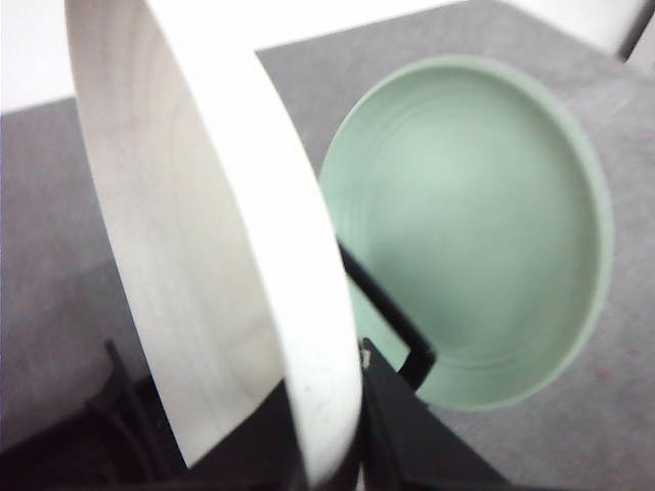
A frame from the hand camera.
[request] Which has the lower depth value, the white plate seen at (x=206, y=266) or the spot at (x=586, y=202)?
[reply] white plate seen at (x=206, y=266)
[request] Range to the spot at (x=264, y=208)? (Unit: centimetres) Number only.
[reply] 6.6
[request] In this picture, how far from the camera is the spot at (x=618, y=445)? (Unit: centimetres) Number only.
[reply] 31.3
[request] Report the depth value at the spot at (x=451, y=120). (Unit: centimetres) Number only.
[reply] 27.4
[request] If I'm looking through this camera, how far away is the spot at (x=584, y=220)? (Unit: centimetres) Number only.
[reply] 22.8
